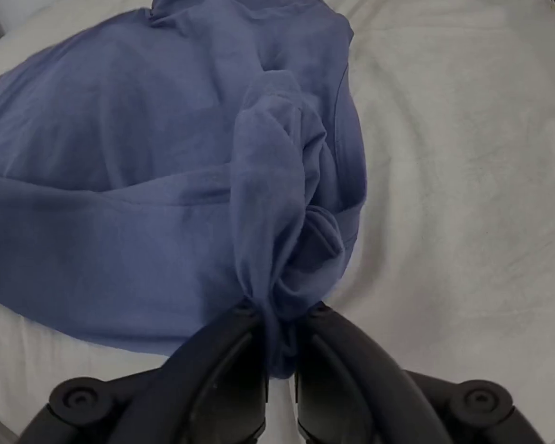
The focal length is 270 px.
<question>At what distance from the camera does the surface at [344, 403] appear?
[A] 0.060 m [B] 0.088 m [C] 0.041 m [D] 0.130 m</question>
<answer>[A]</answer>
<question>Of the two, the surface at [287, 62] and the surface at [490, 176], which one is farther back?
[A] the surface at [287, 62] [B] the surface at [490, 176]</question>
<answer>[A]</answer>
<question>The surface at [247, 251] and the surface at [101, 3]: how much farther off is the second one?
[A] 0.580 m [B] 0.264 m</question>
<answer>[B]</answer>
